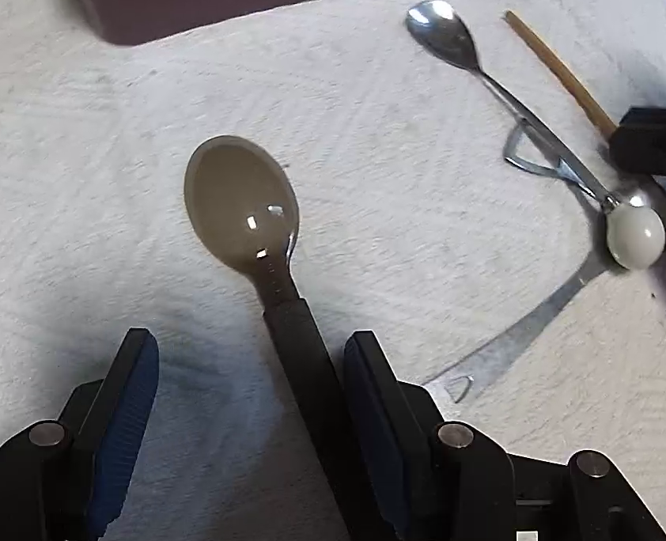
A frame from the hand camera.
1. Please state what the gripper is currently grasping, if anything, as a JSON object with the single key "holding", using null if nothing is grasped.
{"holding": null}
2. Who's closer to the camera, point [304, 60] or the flat metal utensil @ [507, 350]? Reply in plain English.
The flat metal utensil @ [507, 350] is the nearer one.
3. How far away does point [138, 525] sit from the point where this was shot (millimetres)? Reply in plain English.
Around 108 millimetres.
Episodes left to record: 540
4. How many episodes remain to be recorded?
540 episodes
5. Say the depth of the grey spoon @ [241, 202]. Measure in millimetres. Reply in plain English.
Somewhere near 138 millimetres.
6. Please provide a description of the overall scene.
Several utensils lie on a pale, textured surface, including a spoon with a brownish-grey bowl and a dark handle near the open gripper fingers. To the right are a shiny metal spoon with a wire-like loop on its handle, a flat metal utensil, a glossy white rounded object and a thin wooden stick. Part of a dark maroon object is visible at the top left.
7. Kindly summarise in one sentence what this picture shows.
The picture shows an open black gripper above a pale surface on which spoons and other utensils are laid out.
